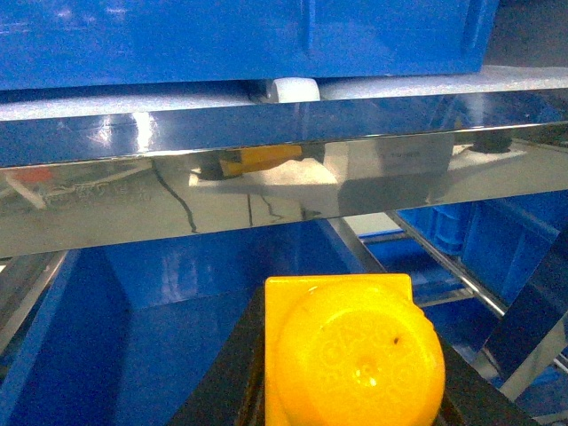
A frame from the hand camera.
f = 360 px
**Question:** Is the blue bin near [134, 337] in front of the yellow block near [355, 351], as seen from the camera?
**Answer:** No.

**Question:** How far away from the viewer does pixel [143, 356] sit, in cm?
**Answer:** 53.0

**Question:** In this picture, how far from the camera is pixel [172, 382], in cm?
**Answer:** 49.2

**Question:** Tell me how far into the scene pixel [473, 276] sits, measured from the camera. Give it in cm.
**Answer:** 70.8

